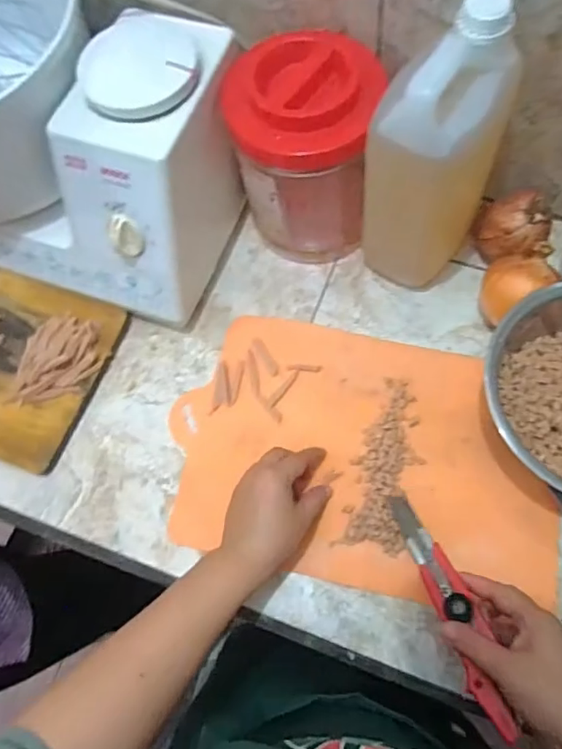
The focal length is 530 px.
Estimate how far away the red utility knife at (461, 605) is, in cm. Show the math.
Edge pixels: (403, 496), (512, 744)
Real span across the line of sight ≈ 20.9 cm
Apparent span = sqrt((512 - 403)^2 + (744 - 496)^2) = 271 px
Depth = focal length * real span / apparent span = 530 * 20.9 / 271 = 40.9 cm
